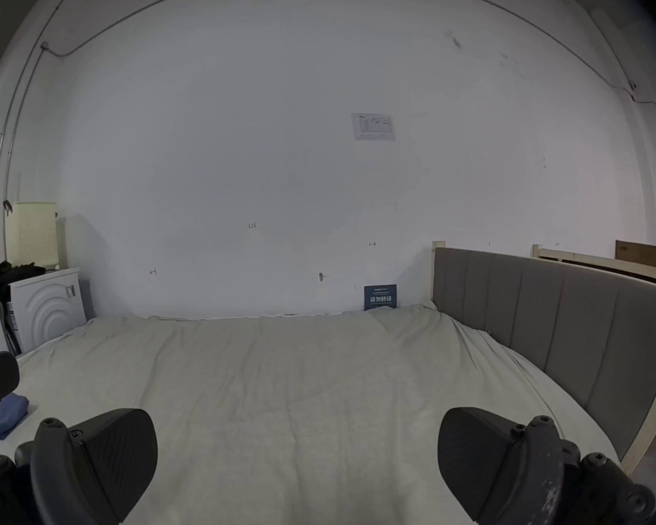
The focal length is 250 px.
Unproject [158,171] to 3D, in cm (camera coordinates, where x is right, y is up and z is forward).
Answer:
(-94.5, 55.0, 116.4)

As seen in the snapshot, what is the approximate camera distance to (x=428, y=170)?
1.258m

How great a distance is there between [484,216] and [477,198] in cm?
11.0

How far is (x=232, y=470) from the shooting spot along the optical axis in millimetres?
299

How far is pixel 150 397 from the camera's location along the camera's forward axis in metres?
0.456

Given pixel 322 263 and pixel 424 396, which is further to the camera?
pixel 322 263

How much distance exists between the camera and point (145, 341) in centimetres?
78.9

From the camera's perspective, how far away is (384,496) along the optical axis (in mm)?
259

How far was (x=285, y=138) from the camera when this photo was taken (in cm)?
120.0

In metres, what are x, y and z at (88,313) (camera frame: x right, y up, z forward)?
(-1.688, -0.319, 1.195)

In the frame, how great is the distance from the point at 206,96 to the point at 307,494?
1.715 meters

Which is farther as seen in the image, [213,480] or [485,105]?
[485,105]

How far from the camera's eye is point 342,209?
1.251 metres

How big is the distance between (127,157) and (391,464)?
1.864 meters

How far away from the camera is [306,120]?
119.8 centimetres

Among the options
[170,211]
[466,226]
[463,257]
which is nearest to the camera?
[463,257]

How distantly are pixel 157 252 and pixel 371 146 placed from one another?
1.312 meters

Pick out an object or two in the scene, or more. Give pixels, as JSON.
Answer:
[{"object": "folded blue garment", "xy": [2, 413]}]
